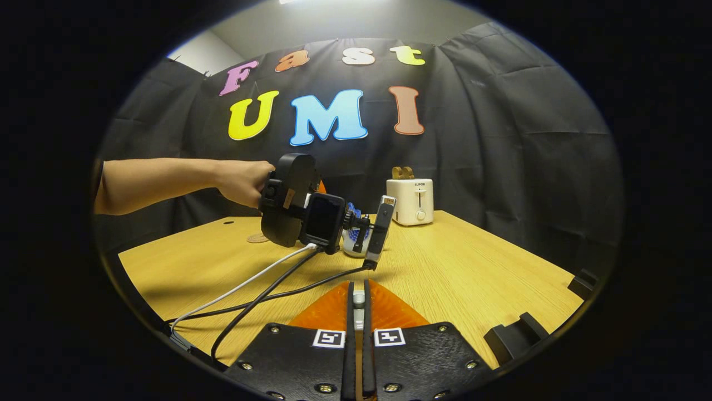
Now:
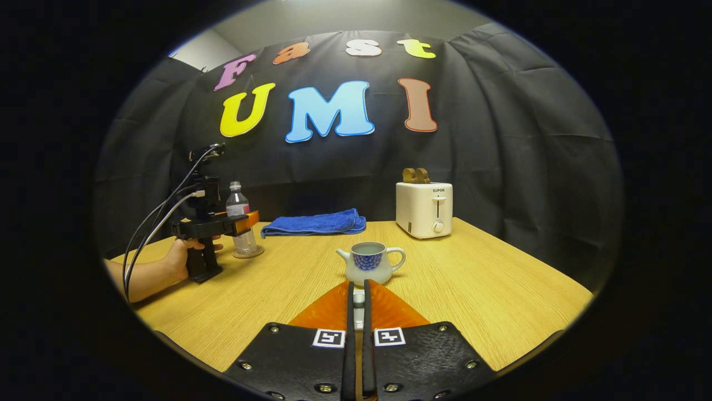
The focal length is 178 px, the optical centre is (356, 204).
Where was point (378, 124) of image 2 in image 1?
[371, 129]
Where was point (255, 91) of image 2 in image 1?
[260, 98]
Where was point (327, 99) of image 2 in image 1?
[326, 106]
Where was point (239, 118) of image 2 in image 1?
[246, 123]
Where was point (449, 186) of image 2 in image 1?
[429, 181]
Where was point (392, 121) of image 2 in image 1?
[384, 125]
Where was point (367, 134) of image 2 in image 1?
[361, 138]
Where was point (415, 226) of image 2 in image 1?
[401, 215]
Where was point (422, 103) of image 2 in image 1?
[410, 109]
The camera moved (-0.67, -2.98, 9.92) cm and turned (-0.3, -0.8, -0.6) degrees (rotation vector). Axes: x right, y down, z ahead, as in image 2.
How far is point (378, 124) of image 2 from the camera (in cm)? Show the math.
Same point in image 1: (371, 129)
Lens distortion: too large to triangulate
Estimated depth ≈ 63.0 cm
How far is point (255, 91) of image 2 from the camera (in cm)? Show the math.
Same point in image 1: (260, 98)
Lens distortion: too large to triangulate
Estimated depth ≈ 58.4 cm
